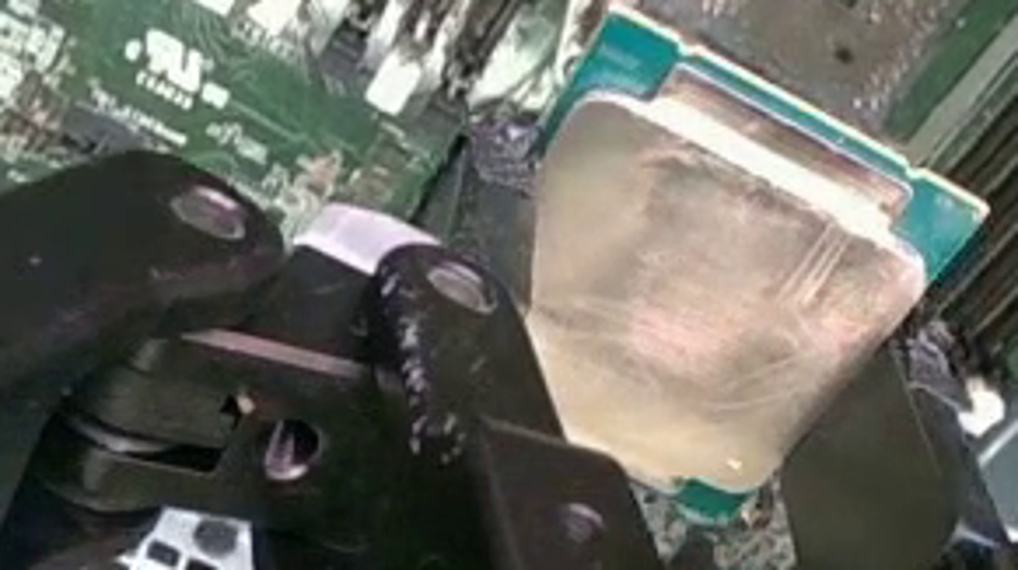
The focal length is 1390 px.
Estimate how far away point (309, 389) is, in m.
0.105
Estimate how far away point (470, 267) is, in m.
0.118
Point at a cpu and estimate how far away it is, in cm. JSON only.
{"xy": [711, 295], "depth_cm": 14.6}
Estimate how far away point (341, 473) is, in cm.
10.8
